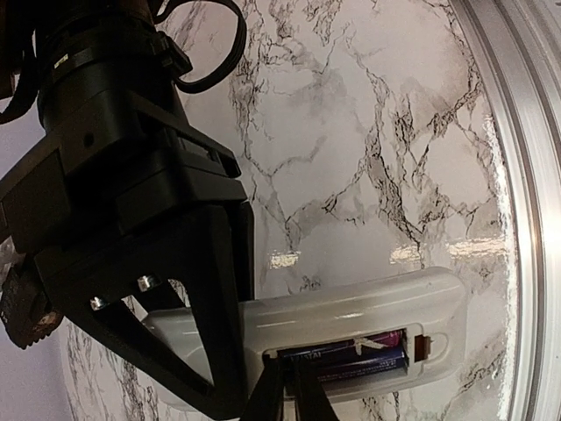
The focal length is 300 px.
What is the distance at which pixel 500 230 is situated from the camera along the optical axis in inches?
6.07

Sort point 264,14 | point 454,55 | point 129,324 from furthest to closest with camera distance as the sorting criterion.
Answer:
1. point 264,14
2. point 454,55
3. point 129,324

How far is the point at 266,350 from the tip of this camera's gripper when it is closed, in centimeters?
1.1

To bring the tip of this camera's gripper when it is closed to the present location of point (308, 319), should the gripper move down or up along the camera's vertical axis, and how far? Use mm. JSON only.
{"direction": "up", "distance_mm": 19}

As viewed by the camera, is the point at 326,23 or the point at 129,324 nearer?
the point at 129,324

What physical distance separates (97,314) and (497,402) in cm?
22.8

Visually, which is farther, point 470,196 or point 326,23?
point 326,23

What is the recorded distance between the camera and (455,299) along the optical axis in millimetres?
88

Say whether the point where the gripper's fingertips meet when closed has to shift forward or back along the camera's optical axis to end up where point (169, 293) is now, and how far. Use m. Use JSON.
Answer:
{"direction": "forward", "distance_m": 0.029}

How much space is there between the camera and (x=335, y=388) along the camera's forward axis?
97 mm

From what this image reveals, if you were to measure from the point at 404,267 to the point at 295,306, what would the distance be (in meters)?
0.113

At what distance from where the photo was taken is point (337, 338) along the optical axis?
9.2 cm

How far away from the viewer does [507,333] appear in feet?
0.465

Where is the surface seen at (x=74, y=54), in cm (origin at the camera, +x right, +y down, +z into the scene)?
(-7.2, -5.5, 7.3)

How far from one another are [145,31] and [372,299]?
0.130 m

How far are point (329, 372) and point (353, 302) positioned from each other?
0.028 meters

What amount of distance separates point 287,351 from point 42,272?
3.43 inches

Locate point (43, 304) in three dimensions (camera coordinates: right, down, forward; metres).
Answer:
(-0.109, 0.040, 0.098)

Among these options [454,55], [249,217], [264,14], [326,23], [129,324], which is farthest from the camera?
[264,14]

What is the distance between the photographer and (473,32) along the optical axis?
0.558 ft

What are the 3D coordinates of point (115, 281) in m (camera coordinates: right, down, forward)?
(-0.047, 0.018, 0.071)

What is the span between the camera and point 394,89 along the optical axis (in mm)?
199

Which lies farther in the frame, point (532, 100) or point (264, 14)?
point (264, 14)

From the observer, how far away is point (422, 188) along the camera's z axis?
183mm

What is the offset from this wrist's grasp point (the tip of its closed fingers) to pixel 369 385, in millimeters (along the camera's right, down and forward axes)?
(30, 10, 3)

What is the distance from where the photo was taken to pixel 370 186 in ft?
0.658

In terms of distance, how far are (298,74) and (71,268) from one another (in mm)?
235
